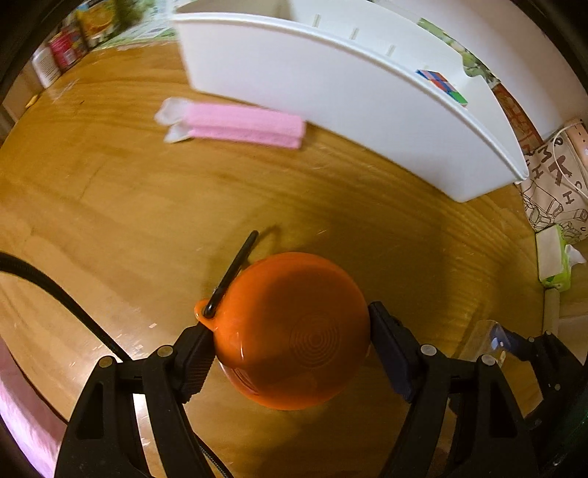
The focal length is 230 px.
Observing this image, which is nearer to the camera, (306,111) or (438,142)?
(438,142)

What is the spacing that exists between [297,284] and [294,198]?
0.231ft

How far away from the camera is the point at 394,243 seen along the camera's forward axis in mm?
152

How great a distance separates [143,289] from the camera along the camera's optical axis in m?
0.112

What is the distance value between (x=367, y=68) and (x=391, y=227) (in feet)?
0.364

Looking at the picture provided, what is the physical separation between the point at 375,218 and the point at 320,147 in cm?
6.8

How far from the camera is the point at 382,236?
0.497 feet

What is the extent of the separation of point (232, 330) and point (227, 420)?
7.5 centimetres

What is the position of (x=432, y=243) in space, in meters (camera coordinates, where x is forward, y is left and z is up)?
(0.160, -0.113, 0.002)

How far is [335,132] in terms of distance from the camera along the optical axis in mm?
162

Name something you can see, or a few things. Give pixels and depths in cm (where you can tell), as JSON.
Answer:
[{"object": "folded pink cloth", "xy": [235, 125], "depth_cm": 12.8}, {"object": "round orange speaker", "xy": [294, 327], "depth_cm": 8.7}, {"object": "coloured puzzle cube", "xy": [441, 86]}, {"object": "wooden table", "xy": [129, 206], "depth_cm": 12.1}, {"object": "black carabiner clip", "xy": [233, 274]}, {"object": "white storage bin", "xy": [331, 92], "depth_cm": 12.4}]

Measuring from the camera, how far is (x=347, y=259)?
14.2 centimetres

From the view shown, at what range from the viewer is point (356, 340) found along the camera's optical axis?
95 millimetres

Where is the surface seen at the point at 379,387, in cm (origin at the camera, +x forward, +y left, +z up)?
(12.4, -5.8, -9.7)

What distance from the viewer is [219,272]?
0.408ft

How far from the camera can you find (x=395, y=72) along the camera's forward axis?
0.297 feet

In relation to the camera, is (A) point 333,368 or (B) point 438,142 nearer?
(A) point 333,368

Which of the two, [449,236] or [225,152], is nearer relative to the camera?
[225,152]
